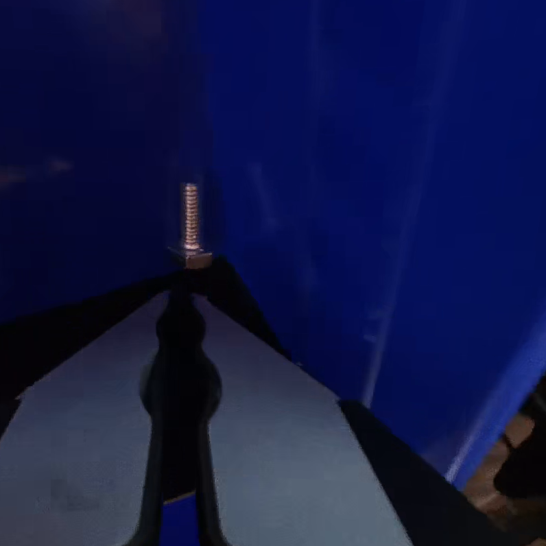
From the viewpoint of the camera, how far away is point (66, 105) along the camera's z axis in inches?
5.21

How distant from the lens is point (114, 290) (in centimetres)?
17.5

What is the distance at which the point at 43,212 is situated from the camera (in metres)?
0.148

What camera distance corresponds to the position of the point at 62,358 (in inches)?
6.07

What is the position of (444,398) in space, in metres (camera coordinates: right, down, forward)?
(0.027, 0.021, 0.094)

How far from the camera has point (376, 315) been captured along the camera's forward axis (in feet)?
0.341

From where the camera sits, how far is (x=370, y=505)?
0.250 ft

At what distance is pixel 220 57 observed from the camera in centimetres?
13.0

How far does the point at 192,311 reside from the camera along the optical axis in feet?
0.395

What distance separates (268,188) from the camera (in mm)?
130

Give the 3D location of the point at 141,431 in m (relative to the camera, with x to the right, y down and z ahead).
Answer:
(-0.021, 0.025, 0.084)
